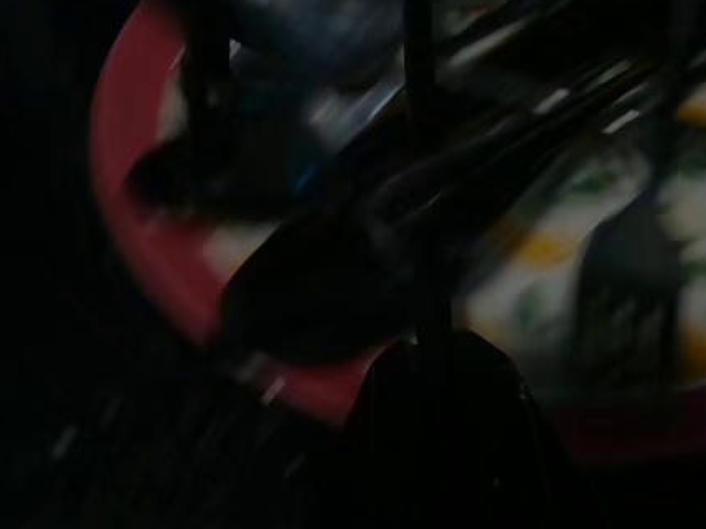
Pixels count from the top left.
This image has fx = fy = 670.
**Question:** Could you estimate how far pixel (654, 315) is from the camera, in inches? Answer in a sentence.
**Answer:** In this image, the depth of pixel (654, 315) is roughly 5.7 inches.

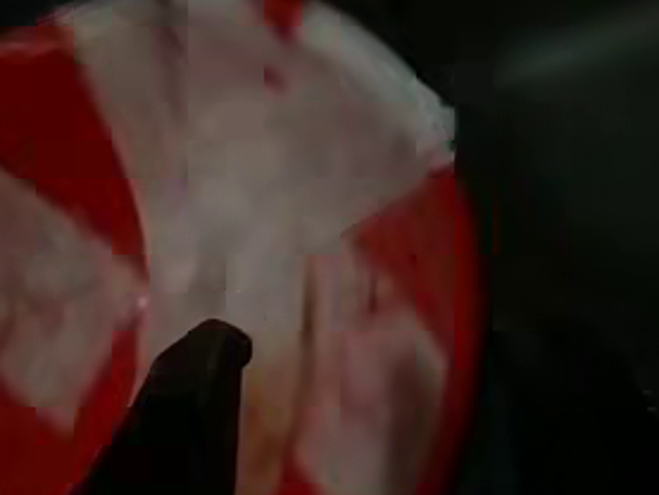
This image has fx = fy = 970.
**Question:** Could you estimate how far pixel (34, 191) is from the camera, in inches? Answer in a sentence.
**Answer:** In this image, the depth of pixel (34, 191) is roughly 7.9 inches.

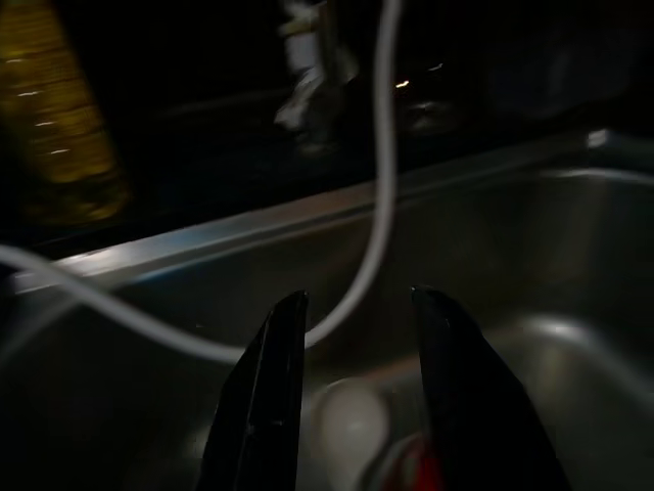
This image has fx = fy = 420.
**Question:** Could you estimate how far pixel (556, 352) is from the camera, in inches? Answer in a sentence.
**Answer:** In this image, the depth of pixel (556, 352) is roughly 15.7 inches.

